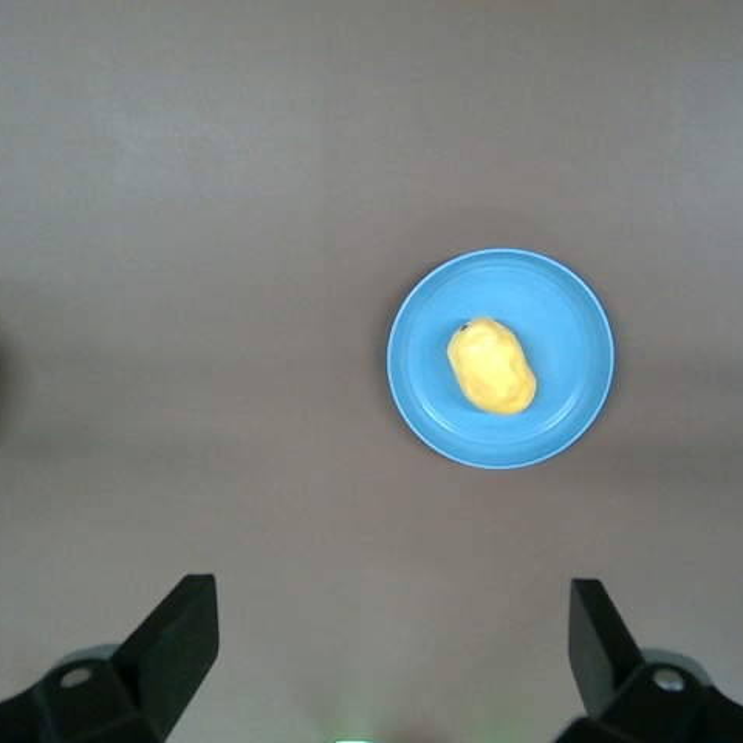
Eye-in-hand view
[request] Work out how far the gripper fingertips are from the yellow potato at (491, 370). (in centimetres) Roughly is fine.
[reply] 35
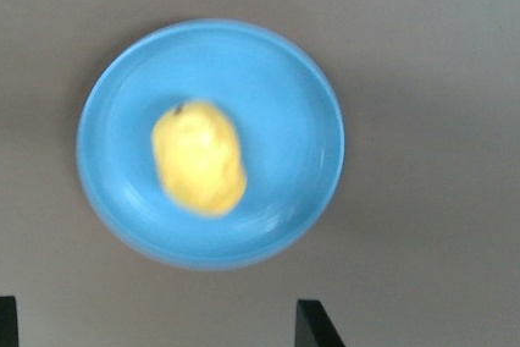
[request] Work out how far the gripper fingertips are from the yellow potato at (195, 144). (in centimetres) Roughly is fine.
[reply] 17
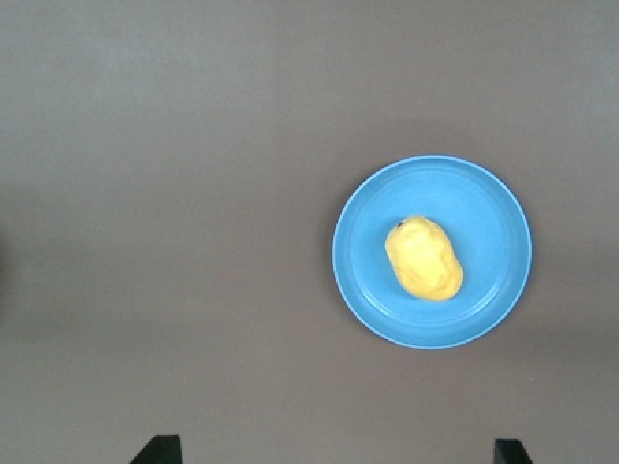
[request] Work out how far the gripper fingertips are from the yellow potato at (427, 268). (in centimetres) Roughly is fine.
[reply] 35
